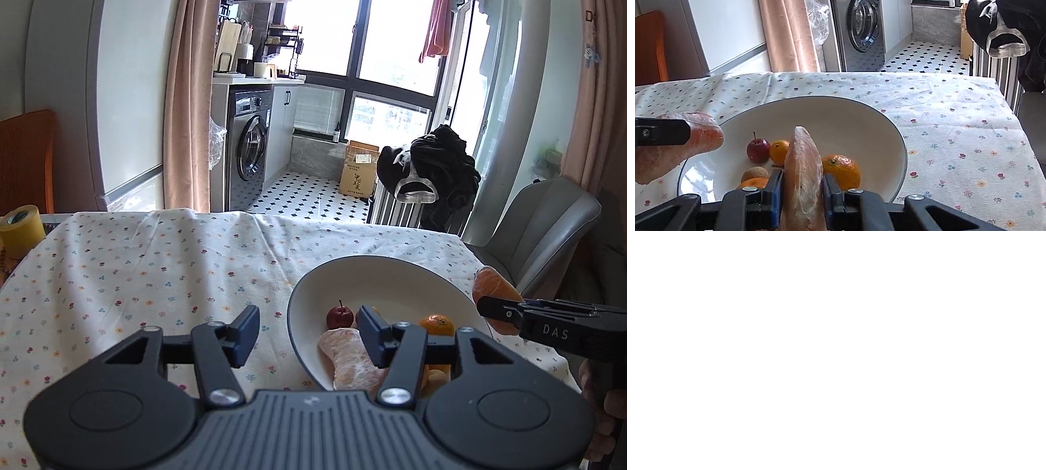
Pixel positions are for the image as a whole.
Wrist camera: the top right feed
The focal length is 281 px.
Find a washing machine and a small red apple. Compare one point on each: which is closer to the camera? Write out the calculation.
Washing machine: at (859, 17), depth ≈ 179.6 cm
Small red apple: at (758, 150), depth ≈ 28.8 cm
Depths: 28.8 < 179.6
Closer to the camera: small red apple
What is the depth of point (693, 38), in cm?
101.8
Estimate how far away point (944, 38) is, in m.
2.42
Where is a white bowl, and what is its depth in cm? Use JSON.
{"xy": [876, 133], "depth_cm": 26.5}
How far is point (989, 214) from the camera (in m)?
0.18
